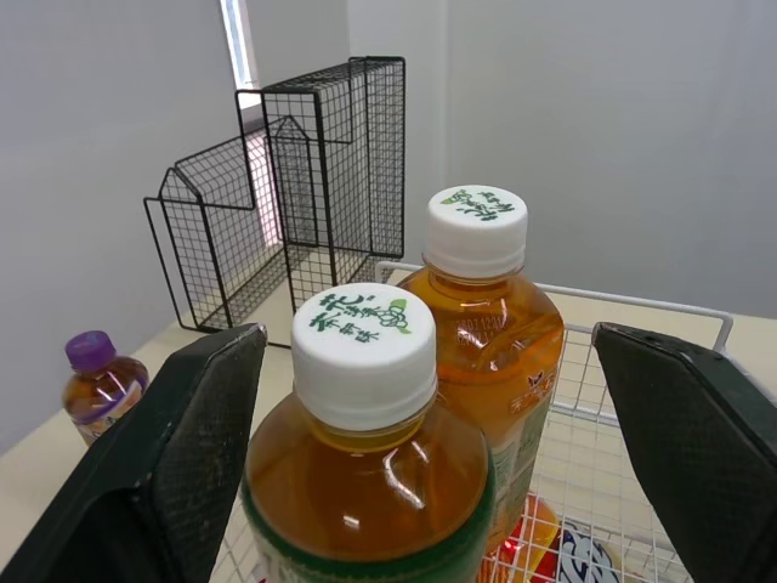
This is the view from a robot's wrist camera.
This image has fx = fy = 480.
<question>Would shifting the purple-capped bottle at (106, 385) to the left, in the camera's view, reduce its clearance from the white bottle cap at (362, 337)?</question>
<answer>no</answer>
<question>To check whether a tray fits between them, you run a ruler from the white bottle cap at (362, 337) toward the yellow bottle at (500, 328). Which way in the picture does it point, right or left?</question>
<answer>right</answer>
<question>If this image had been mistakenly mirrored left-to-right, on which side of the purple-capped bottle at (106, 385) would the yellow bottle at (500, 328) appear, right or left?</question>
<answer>left</answer>
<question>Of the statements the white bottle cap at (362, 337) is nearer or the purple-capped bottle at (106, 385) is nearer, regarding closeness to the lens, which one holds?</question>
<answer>the white bottle cap is nearer</answer>
